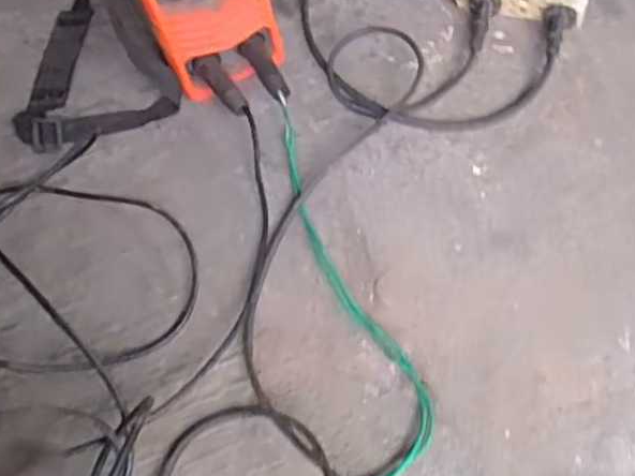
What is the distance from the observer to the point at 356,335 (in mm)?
570

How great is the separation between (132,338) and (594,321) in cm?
35.5

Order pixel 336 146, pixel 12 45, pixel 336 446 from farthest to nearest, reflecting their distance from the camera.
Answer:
pixel 12 45 → pixel 336 146 → pixel 336 446

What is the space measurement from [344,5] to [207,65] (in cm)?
17.3

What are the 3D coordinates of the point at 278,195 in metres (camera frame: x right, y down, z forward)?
(-0.031, -0.038, 0.639)

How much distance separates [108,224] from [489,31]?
1.308ft

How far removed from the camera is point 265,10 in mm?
660

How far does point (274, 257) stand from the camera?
61.0cm

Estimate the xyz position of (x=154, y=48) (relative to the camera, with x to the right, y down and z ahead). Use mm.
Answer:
(-140, -169, 655)

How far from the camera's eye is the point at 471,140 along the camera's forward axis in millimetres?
647

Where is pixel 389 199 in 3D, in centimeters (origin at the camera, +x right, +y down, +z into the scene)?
(6.4, -3.4, 62.8)

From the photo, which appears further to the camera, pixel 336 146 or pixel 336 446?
pixel 336 146

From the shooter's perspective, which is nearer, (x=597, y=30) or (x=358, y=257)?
(x=358, y=257)

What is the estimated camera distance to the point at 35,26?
2.575 ft

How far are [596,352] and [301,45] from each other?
0.41m

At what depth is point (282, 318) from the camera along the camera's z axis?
0.58m

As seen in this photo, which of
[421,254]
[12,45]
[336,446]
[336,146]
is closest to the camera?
[336,446]

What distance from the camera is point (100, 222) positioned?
2.146 feet

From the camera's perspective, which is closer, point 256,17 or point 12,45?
point 256,17

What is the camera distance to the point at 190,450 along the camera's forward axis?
1.808ft

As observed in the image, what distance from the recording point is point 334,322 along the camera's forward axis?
57.7 centimetres

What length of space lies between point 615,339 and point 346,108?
0.31m

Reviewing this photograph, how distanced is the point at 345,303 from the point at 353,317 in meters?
0.01
